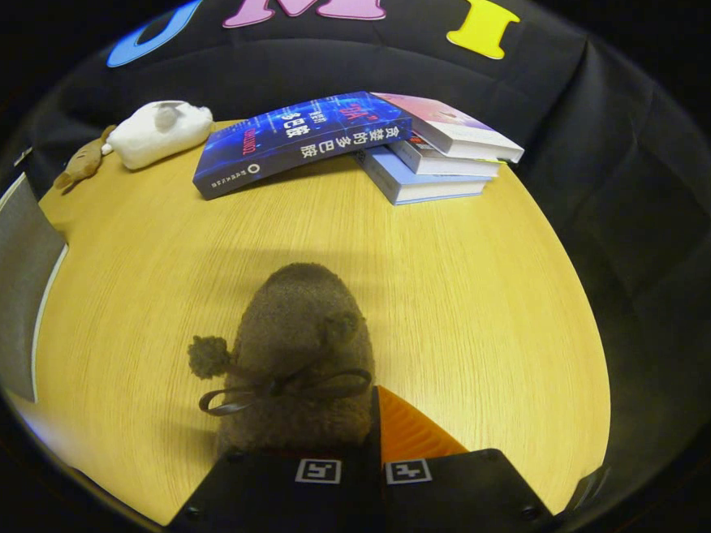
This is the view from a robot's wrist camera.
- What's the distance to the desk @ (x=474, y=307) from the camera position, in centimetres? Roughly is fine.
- Around 23 cm.
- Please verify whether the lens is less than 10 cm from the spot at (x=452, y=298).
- No.
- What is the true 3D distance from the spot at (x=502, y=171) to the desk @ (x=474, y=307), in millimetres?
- Best guess: 366 mm.
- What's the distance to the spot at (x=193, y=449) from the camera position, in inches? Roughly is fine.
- It's roughly 5 in from the lens.
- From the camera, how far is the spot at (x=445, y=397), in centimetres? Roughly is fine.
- Estimated at 17 cm.
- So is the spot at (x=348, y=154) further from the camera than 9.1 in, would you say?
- Yes.
